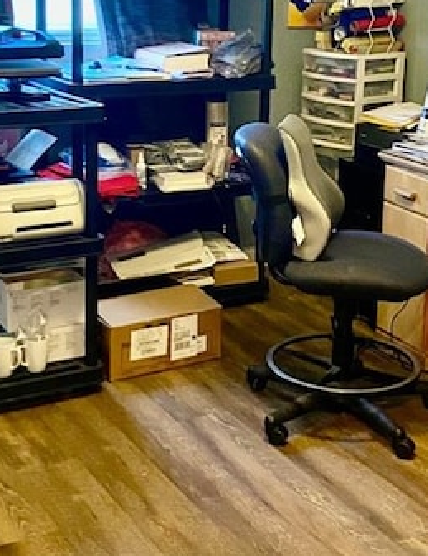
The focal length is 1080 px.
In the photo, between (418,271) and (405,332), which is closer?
(418,271)

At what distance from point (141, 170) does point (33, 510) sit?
61.2 inches

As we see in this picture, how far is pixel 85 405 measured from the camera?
3.50 metres

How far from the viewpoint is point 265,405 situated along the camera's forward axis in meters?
3.50

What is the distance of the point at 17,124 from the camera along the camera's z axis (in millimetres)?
3235

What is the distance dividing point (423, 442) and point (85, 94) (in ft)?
5.48

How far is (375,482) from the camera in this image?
3036 mm

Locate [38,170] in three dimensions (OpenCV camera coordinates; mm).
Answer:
(-588, -363, 3632)

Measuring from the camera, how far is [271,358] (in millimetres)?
3535

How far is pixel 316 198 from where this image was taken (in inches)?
125

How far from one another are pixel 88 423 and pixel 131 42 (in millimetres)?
1608

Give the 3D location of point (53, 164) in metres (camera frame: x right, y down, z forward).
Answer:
(-0.55, -0.40, 3.73)

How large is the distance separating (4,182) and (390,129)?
5.18 ft

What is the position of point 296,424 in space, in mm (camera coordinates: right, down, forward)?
(255, 444, 3364)

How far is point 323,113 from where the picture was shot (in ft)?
15.0

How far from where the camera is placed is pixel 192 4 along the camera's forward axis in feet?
14.3

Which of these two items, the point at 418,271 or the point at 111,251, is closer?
the point at 418,271

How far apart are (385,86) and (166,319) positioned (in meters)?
1.51

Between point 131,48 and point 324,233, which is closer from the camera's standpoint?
point 324,233

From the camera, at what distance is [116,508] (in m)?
2.90

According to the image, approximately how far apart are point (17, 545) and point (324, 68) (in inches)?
100
